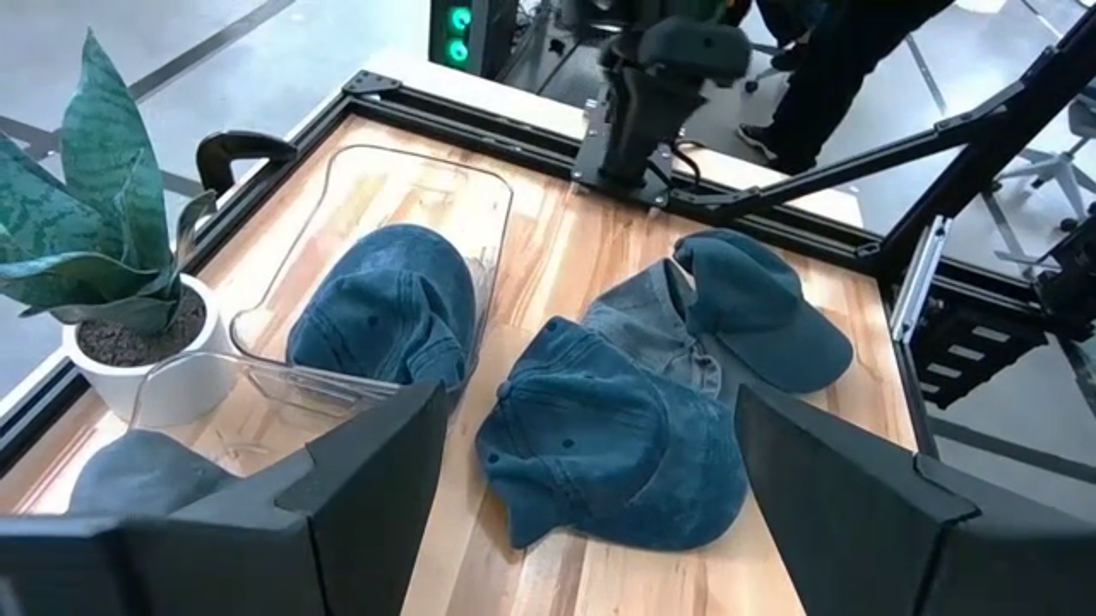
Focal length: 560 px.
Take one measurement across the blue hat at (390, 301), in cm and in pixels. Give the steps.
True size: about 14.4 cm
Endpoints: (317, 288), (475, 316)
Size in the image = sqrt((475 - 317)^2 + (316 - 288)^2) = 160 px
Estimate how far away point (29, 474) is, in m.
0.388
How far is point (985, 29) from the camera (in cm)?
389.4
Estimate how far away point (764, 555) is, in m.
0.461
